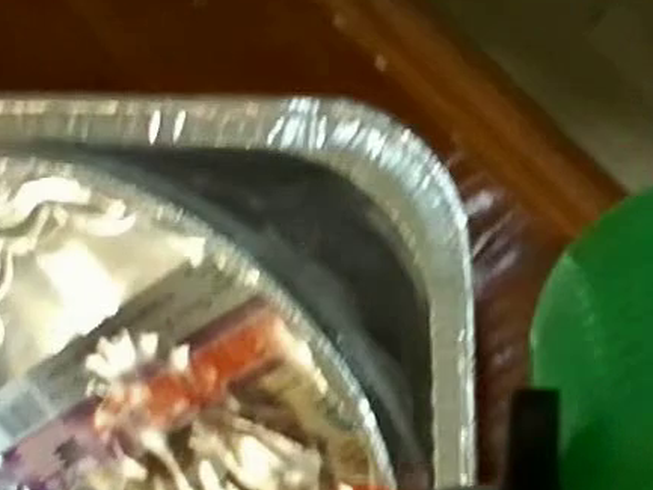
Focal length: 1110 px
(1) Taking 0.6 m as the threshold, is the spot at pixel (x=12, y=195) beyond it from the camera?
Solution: no
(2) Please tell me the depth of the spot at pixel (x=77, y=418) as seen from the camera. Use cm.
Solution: The spot at pixel (x=77, y=418) sits about 44.1 cm away.
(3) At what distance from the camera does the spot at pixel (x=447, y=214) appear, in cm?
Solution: Somewhere near 29.3 cm.
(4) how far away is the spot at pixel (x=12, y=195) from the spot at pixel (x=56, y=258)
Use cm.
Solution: approx 3.0 cm
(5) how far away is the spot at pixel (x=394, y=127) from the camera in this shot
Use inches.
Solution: Approximately 11.7 in.
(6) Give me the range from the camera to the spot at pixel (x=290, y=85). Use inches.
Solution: 15.2 in, roughly.
